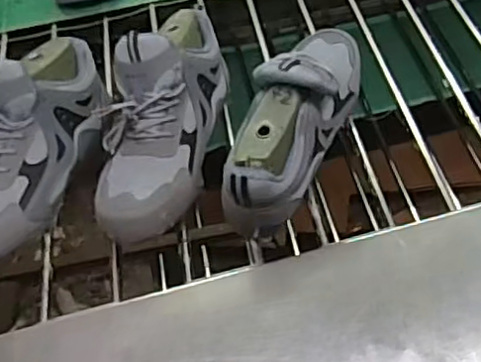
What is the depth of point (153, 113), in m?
0.610
